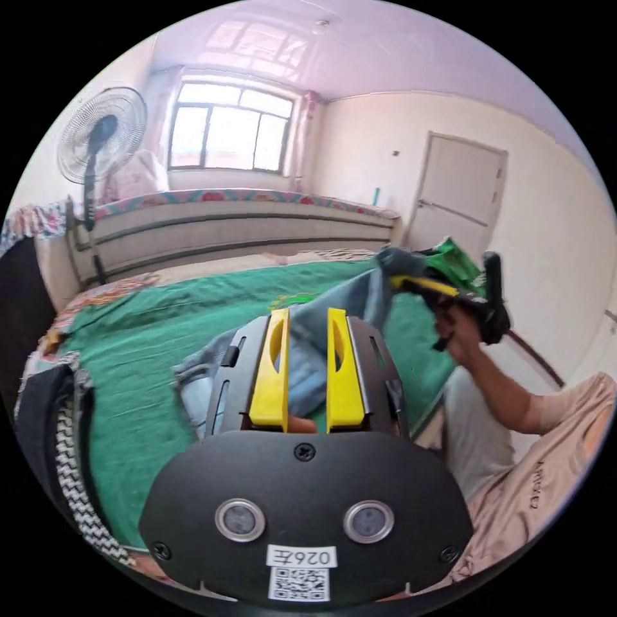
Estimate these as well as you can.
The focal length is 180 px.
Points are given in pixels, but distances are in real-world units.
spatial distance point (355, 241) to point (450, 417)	2.2 metres
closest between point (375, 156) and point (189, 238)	Point (189, 238)
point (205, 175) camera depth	2.2 metres
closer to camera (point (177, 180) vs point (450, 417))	Point (450, 417)
